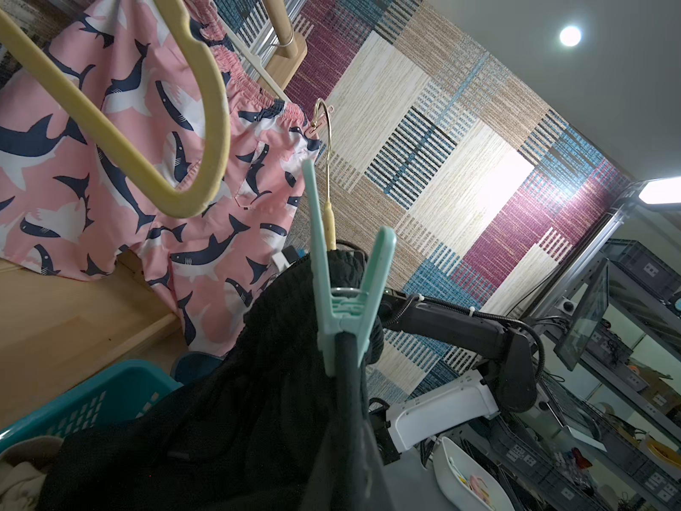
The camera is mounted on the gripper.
Depth reading at point <423, 89>? Reply in plain English. -> Close to 72.1 cm.
What depth does the camera see point <150, 394> at? Reply in plain English. -> About 33.2 cm.
Find the real distance, not the image one, between point <458, 392> and point <339, 15>. Reply in plain English. -> Looks like 85.2 cm.
How far from point <18, 313> is point <150, 394>? Reply in plain English. -> Roughly 22.6 cm in a straight line.
What's the z-distance of point <339, 15> from the camera? Reply in plain English. -> Approximately 71.8 cm.
